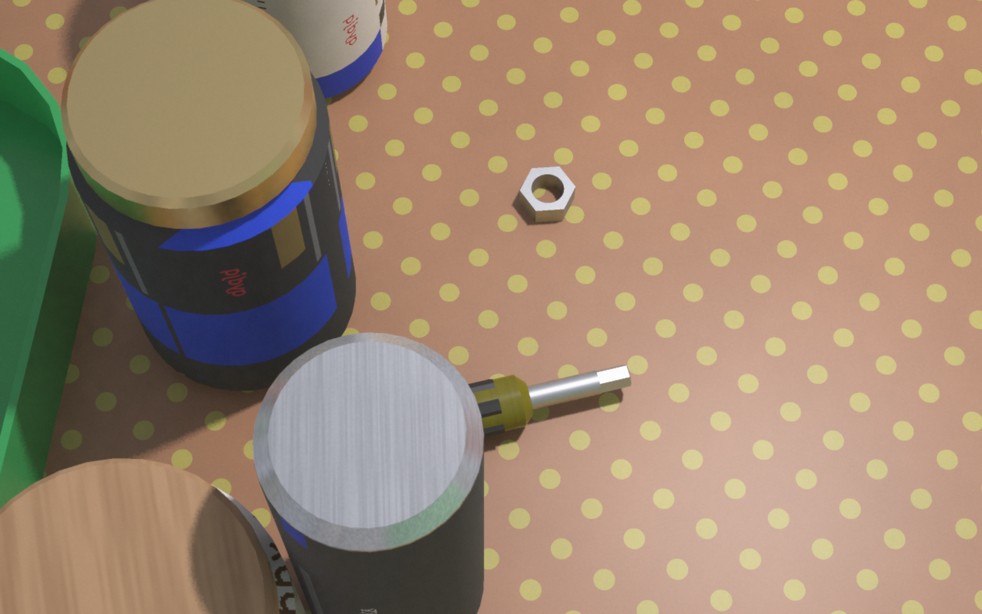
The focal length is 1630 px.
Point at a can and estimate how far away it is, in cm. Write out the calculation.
Location: (376, 477)
Opposite edges: (256, 473), (483, 473)
Apparent size = 483 - 256 = 227 px
Physical size: about 5.1 cm
Depth = focal length * physical size / apparent size = 1630 * 5.1 / 227 = 36.6 cm
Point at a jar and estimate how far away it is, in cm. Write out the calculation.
Location: (212, 186)
Opposite edges: (102, 244), (332, 134)
Apparent size = sqrt((332 - 102)^2 + (244 - 134)^2) = 255 px
Physical size: about 6.9 cm
Depth = focal length * physical size / apparent size = 1630 * 6.9 / 255 = 44.1 cm
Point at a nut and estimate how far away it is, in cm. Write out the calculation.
Location: (547, 179)
Opposite edges: (519, 196), (574, 192)
Apparent size = sqrt((574 - 519)^2 + (196 - 192)^2) = 55 px
Physical size: about 1.8 cm
Depth = focal length * physical size / apparent size = 1630 * 1.8 / 55 = 53.3 cm
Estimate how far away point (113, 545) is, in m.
0.399
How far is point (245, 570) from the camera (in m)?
0.397
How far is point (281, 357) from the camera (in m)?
0.495
